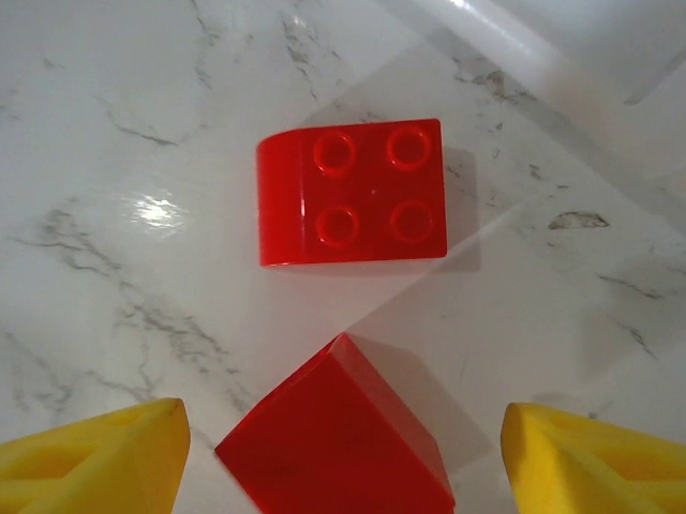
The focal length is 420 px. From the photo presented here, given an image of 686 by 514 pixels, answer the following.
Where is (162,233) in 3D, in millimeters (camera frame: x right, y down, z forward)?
(-51, -8, 120)

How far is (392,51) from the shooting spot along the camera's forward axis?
11.5 cm

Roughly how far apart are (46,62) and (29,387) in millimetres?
96

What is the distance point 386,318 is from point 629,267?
0.210 ft

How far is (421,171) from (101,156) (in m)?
0.093

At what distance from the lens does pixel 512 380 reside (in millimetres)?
109

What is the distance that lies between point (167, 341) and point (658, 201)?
0.447 ft

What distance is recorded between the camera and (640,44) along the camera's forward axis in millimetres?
72

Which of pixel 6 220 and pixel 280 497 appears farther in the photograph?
pixel 6 220

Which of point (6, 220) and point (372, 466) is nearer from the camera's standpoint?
point (372, 466)

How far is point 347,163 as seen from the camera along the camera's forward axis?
92mm

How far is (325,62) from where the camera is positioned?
0.382 ft

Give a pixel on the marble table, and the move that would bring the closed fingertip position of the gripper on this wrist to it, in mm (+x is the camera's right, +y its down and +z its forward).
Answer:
(106, 161), offset (-69, -65, 29)

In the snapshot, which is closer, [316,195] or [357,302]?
[316,195]

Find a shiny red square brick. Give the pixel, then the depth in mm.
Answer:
[354,193], 92 mm

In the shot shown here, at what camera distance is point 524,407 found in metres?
0.085

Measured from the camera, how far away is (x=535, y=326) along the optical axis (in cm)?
10.9

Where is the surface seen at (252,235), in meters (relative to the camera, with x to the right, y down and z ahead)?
(-0.025, -0.007, 0.117)

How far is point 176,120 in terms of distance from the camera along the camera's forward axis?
12.0 cm
